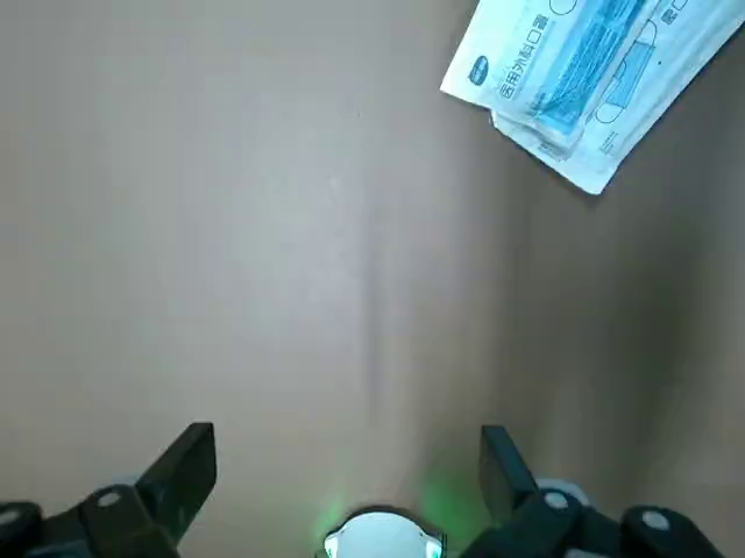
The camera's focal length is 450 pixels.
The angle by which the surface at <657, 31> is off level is 7°.
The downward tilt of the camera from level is 68°.
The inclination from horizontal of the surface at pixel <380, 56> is 0°.
